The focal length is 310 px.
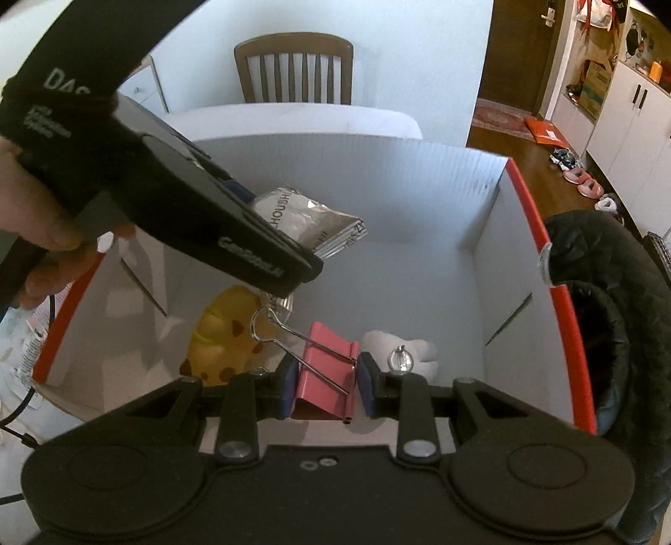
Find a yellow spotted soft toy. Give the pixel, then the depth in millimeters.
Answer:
(222, 331), 178 millimeters

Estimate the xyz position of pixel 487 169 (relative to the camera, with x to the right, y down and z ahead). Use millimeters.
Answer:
(110, -83, 188)

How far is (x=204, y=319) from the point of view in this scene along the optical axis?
0.182 metres

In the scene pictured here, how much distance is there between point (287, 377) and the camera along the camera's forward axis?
0.105 metres

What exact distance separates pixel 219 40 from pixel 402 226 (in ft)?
3.440

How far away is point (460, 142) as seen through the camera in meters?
1.007

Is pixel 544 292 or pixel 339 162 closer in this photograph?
pixel 544 292

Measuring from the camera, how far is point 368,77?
859mm

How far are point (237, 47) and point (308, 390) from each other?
1085 millimetres

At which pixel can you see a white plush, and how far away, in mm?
[413,350], 182 mm

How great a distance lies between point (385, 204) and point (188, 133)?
0.362 metres

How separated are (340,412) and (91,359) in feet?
0.480

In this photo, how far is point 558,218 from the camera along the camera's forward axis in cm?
33.1

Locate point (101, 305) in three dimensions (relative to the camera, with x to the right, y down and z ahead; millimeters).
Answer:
(-136, 10, 152)

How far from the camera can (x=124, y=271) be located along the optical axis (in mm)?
173

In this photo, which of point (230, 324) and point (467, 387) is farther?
point (230, 324)

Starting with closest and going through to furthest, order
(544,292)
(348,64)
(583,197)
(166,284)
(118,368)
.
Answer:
(544,292)
(118,368)
(166,284)
(348,64)
(583,197)

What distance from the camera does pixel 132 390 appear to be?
0.184m

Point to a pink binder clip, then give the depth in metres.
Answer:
(325, 365), 0.129 metres

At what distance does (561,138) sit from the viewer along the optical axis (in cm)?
160.0
